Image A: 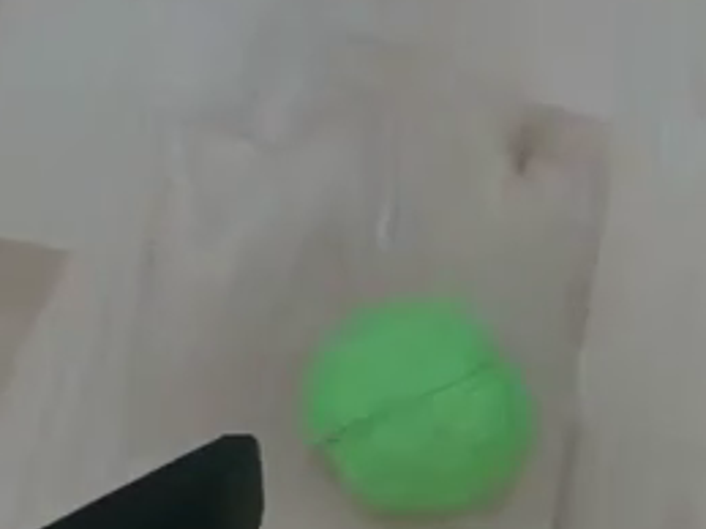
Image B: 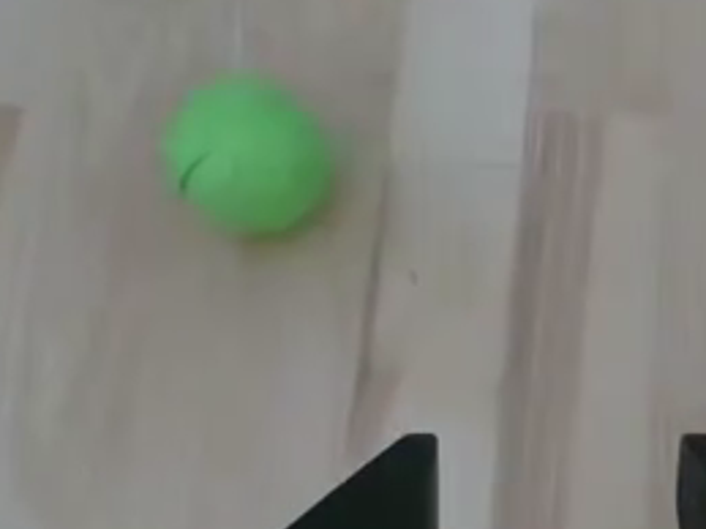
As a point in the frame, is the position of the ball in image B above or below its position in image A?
Above.
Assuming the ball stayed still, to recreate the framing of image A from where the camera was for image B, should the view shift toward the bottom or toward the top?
Toward the top.
